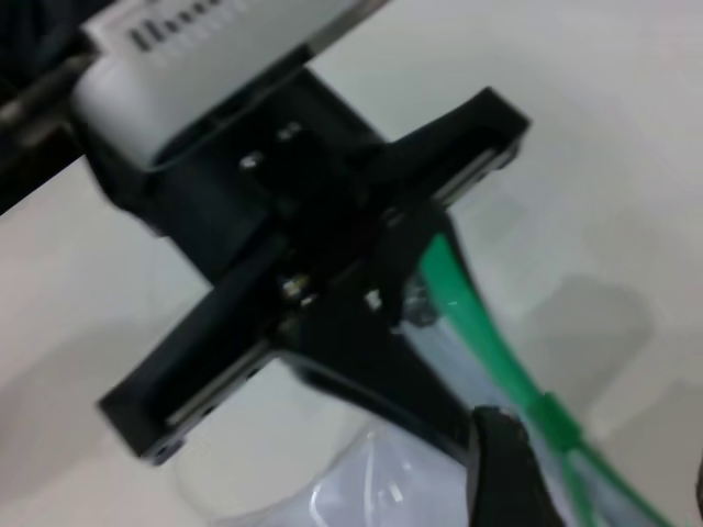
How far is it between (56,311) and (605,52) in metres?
0.40

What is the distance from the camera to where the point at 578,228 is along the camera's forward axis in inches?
12.21

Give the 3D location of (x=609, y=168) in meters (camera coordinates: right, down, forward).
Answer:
(0.127, -0.048, 0.324)

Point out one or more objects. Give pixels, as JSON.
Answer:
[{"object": "zipper strip", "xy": [483, 331]}, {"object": "slider", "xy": [555, 417]}]

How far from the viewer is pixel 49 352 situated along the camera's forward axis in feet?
1.49

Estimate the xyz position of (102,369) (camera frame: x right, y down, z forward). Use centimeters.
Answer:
(-14.9, 6.2, 41.4)

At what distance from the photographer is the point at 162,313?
0.42 meters

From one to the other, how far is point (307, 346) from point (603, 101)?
26.7 centimetres

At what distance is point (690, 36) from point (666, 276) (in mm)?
155

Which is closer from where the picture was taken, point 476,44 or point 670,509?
point 670,509

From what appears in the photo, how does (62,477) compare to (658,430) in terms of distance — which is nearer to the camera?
(658,430)

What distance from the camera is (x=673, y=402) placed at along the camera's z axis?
24.3 centimetres

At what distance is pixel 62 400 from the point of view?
1.363 feet

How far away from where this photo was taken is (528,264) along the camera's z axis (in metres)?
0.31

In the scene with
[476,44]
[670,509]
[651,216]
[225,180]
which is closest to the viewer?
[225,180]

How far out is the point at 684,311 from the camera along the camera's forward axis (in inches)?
10.29

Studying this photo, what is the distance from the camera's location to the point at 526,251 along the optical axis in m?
0.32
